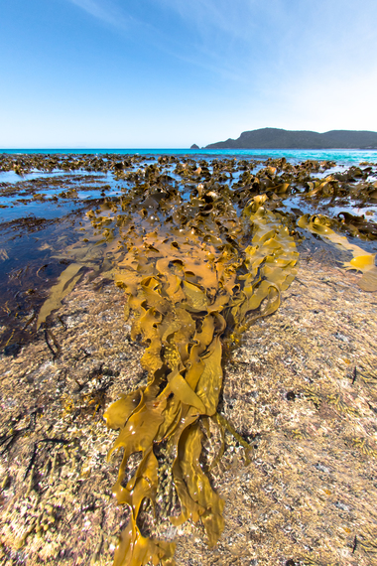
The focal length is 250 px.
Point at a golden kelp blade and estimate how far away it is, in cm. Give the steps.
Position in the image: (60, 291)
Endpoints: (37, 328), (78, 263)
Size in pixels = √((78 − 37)² + (328 − 263)²) = 77 px
Actual size ≈ 35.7 cm
Depth = focal length × actual size / size in pixels = 250 × 35.7 / 77 = 115.9 cm
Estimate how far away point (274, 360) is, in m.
0.828
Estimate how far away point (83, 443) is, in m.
0.651
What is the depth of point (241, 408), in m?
0.724
